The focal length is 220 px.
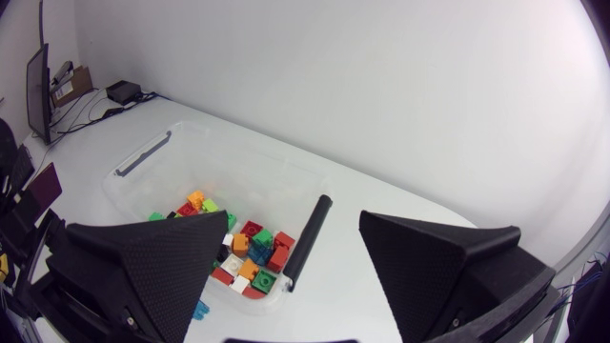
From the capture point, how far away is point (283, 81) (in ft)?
1.731

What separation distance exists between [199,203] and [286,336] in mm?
290

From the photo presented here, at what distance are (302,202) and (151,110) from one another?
73.8 centimetres

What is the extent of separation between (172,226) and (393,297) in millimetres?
84

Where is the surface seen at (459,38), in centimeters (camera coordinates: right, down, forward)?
(32.0, -23.9, 28.2)

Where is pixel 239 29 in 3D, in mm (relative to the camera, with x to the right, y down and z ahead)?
(-150, -348, 484)

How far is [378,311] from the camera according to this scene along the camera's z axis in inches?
11.28

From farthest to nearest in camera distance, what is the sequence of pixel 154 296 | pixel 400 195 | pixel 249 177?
pixel 400 195, pixel 249 177, pixel 154 296

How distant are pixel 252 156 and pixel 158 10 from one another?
2.466ft

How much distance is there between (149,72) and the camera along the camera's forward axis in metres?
0.759

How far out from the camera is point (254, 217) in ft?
1.227

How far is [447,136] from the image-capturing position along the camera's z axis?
0.409 metres

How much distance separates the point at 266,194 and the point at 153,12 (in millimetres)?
830

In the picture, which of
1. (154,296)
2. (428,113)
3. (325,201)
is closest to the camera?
(154,296)

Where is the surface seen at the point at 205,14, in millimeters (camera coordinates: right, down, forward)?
(-267, -429, 491)

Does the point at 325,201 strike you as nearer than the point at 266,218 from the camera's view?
Yes

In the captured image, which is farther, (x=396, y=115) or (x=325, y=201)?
(x=396, y=115)

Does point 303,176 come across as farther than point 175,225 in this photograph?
Yes

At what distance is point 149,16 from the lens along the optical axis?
570 millimetres

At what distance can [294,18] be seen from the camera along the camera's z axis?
41.6 cm

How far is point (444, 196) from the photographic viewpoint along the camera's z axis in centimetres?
49.3

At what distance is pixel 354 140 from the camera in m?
0.535

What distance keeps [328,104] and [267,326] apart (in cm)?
48.1
